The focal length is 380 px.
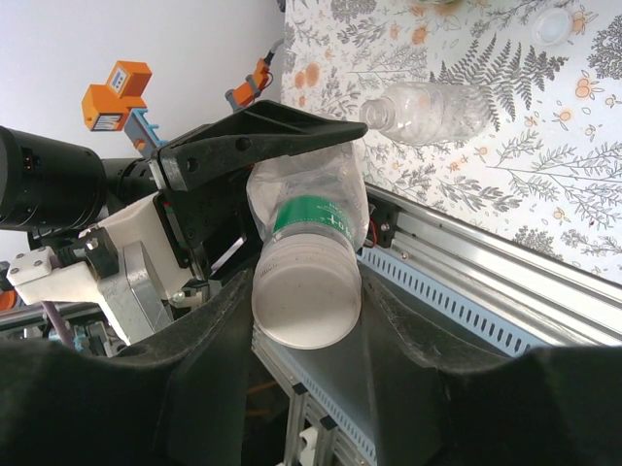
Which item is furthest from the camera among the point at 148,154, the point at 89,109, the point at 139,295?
the point at 148,154

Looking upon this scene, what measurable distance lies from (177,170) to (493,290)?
40.0 centimetres

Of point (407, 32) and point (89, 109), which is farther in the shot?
point (89, 109)

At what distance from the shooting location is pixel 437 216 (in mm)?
507

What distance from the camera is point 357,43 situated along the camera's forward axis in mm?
574

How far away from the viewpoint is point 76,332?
0.562 m

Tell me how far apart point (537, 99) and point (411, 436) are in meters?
0.410

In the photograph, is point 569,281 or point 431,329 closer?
point 431,329

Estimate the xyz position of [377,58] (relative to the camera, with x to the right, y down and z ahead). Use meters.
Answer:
(0.093, -0.248, 0.546)

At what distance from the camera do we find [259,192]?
197 mm

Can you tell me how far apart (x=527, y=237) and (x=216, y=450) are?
41.6cm

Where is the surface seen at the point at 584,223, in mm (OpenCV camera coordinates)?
(263, -8, 367)

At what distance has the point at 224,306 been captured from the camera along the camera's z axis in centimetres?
10.5

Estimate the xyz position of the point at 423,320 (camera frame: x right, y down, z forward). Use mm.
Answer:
(28, 23, 97)

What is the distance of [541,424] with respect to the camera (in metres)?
0.039

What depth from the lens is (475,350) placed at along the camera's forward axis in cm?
7.6

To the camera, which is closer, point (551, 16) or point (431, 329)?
point (431, 329)

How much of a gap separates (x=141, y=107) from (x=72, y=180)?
1.724ft

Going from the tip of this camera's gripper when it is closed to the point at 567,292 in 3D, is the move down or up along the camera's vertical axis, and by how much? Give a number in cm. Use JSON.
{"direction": "down", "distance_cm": 4.4}

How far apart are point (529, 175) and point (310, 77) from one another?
16.67 inches

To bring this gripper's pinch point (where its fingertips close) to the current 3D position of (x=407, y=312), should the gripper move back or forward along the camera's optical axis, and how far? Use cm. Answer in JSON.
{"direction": "back", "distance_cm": 4.7}

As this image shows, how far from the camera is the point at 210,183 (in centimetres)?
23.2

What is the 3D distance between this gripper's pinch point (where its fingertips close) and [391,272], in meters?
0.463

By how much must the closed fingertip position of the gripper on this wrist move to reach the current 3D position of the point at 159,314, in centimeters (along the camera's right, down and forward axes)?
(-7.2, 2.1, 3.5)

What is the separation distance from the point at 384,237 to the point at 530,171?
0.230 meters

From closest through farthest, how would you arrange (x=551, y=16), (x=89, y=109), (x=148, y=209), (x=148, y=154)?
(x=148, y=209) < (x=551, y=16) < (x=89, y=109) < (x=148, y=154)

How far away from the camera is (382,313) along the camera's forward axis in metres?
0.104
